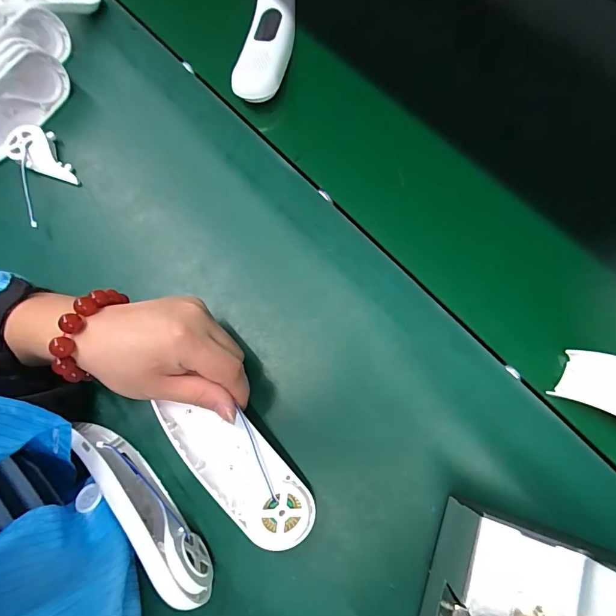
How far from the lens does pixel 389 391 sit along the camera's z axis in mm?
300

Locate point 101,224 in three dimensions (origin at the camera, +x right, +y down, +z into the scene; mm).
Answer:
(-211, -84, 398)

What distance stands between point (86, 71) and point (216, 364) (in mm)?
415

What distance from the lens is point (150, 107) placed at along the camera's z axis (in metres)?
0.438

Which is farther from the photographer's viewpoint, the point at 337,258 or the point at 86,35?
the point at 86,35

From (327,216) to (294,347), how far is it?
130mm

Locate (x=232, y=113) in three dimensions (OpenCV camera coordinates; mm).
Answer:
(-80, -206, 416)

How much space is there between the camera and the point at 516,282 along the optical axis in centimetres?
41.3

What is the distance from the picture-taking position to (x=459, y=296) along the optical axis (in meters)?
0.465

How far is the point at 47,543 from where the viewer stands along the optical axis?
0.753ft

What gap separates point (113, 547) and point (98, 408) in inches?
4.83

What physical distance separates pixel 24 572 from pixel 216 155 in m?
0.372

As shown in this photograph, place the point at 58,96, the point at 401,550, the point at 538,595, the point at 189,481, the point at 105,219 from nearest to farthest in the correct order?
1. the point at 538,595
2. the point at 401,550
3. the point at 189,481
4. the point at 105,219
5. the point at 58,96

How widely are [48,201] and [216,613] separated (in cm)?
41.9

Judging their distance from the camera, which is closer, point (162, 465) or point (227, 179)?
point (162, 465)

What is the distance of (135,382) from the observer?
0.834ft

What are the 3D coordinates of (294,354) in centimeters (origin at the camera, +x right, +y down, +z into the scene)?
(-1.2, 4.2, 32.4)

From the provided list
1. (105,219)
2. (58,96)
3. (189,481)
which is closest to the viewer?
(189,481)

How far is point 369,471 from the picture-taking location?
0.931ft

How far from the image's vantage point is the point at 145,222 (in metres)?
0.400

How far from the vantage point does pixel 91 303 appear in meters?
0.274

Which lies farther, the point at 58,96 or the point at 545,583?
the point at 58,96

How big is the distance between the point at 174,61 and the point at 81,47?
11.5 cm
